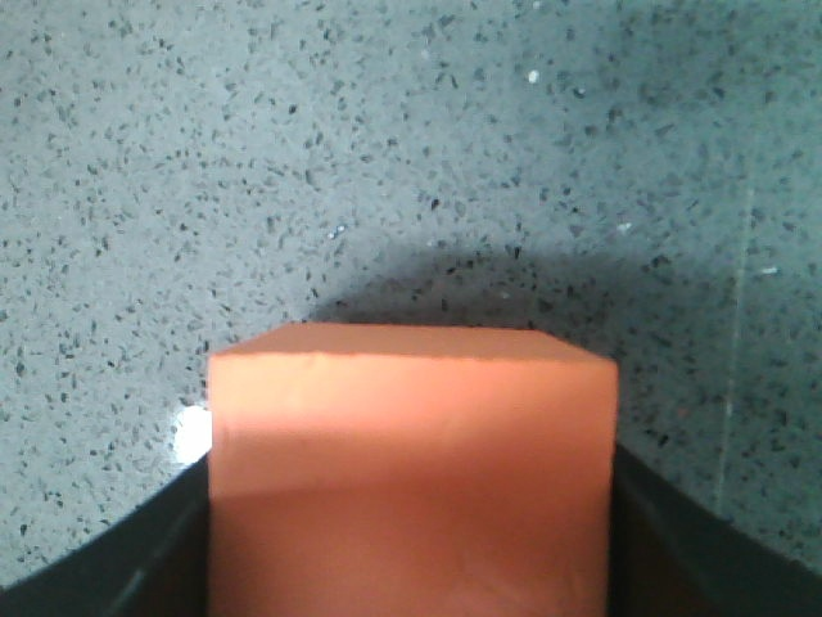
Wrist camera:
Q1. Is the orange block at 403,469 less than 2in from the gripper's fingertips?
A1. yes

